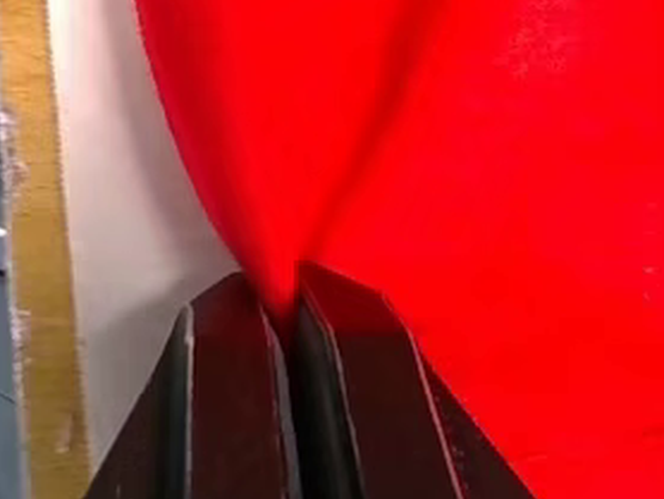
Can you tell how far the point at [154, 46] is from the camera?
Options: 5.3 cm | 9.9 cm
9.9 cm
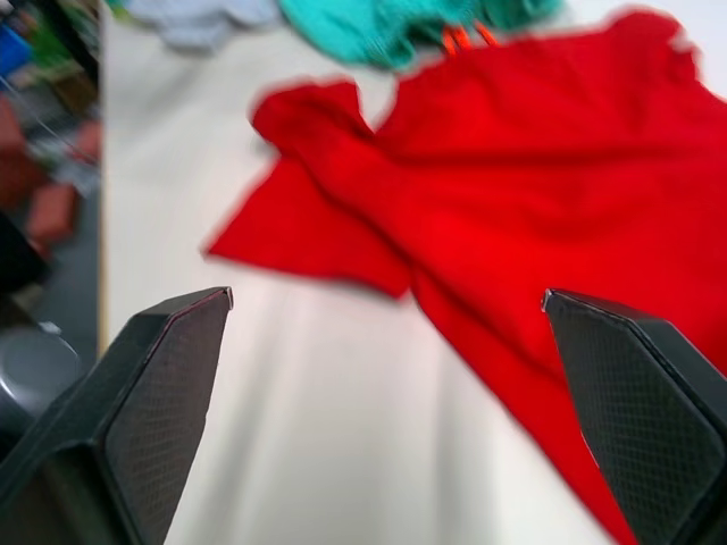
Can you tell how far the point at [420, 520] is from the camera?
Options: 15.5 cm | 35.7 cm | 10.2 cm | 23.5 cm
15.5 cm
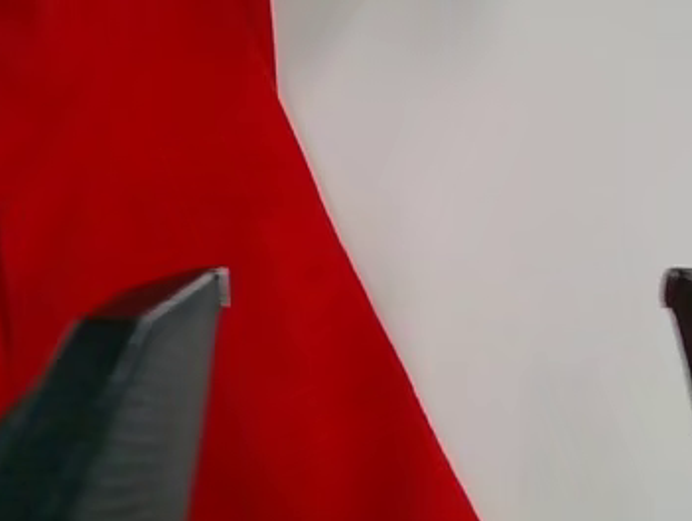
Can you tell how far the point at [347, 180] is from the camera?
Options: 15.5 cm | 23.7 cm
23.7 cm
